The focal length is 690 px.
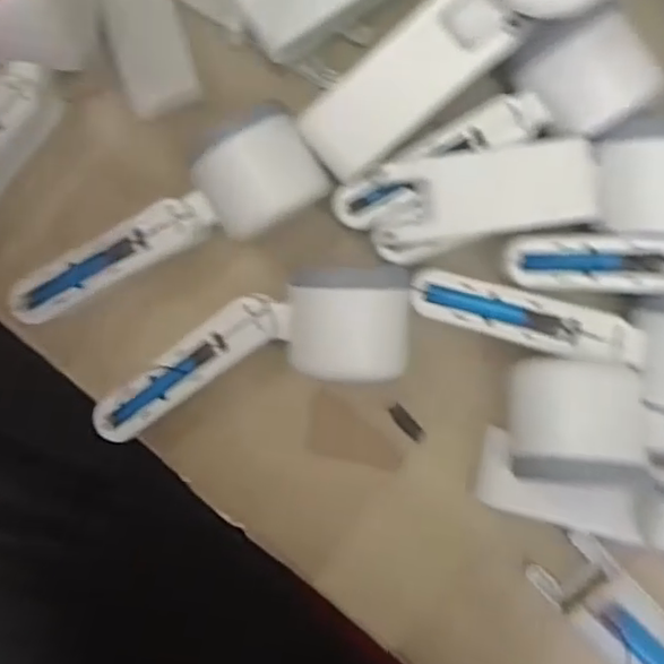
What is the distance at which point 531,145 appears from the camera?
32.8 centimetres

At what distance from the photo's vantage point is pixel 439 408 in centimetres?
38.0

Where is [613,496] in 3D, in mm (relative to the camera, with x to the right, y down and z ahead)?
(138, 78, 364)

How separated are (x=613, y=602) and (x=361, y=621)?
0.129 m

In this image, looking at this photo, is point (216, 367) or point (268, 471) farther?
point (268, 471)

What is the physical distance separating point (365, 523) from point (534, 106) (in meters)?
0.233

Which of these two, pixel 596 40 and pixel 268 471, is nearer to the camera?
pixel 596 40

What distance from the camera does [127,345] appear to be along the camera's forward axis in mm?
379

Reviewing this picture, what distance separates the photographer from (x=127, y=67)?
13.81 inches

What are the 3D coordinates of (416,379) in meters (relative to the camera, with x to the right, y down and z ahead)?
(0.045, 0.023, 0.381)

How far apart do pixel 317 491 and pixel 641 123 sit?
250 mm

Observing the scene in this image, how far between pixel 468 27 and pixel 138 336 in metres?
0.231

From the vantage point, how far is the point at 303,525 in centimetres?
39.1

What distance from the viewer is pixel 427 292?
0.337 metres

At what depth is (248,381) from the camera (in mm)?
384

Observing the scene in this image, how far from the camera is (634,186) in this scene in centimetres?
33.2

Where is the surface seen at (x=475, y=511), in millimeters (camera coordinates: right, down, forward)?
(73, 90, 377)

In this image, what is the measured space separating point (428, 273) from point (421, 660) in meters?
0.208

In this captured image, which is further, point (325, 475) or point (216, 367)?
point (325, 475)

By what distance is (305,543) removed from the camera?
0.393m

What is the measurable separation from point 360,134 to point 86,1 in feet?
0.552
